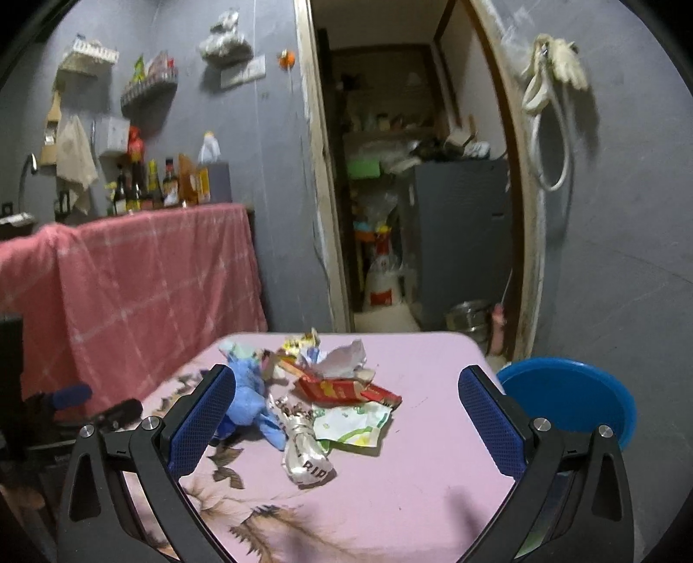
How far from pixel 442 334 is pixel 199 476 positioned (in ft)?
1.233

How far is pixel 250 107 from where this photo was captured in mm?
688

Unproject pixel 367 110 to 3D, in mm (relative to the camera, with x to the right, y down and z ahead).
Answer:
(188, -1410, 1765)

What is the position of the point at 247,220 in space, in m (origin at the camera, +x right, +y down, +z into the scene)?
(-0.280, -0.197, 0.722)

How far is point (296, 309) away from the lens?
887 mm

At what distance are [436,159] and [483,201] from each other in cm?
31.9

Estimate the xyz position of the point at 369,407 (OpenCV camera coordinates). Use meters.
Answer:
(0.026, 0.118, 0.244)

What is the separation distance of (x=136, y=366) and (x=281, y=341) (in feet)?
0.818

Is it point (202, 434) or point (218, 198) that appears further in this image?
point (218, 198)

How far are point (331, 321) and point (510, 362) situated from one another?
0.779 metres

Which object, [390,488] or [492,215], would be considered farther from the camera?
[492,215]

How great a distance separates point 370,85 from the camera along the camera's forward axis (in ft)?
5.530

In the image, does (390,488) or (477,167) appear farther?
(477,167)

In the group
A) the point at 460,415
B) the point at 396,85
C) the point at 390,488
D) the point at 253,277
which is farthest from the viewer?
the point at 396,85

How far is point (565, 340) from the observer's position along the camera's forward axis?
27.93 inches

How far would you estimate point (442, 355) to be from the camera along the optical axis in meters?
0.340

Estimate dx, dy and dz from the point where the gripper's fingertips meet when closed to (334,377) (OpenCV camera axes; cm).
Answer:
(-1.1, 6.2, 15.3)

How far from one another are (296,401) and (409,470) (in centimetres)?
15.7

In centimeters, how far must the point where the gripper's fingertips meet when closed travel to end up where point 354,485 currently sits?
12.7

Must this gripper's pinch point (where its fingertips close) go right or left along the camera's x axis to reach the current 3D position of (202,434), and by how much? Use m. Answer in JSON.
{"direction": "left", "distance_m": 0.050}

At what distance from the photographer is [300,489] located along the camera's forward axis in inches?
6.58

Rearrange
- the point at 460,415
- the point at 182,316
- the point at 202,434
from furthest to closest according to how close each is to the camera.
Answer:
the point at 182,316 > the point at 460,415 > the point at 202,434

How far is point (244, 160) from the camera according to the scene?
2.454 feet

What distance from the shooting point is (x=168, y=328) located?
0.387 meters

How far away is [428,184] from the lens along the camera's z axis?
1.060 m

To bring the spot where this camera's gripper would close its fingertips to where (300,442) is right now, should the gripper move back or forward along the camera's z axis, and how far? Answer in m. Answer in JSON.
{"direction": "forward", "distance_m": 0.061}

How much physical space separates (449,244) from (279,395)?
3.466ft
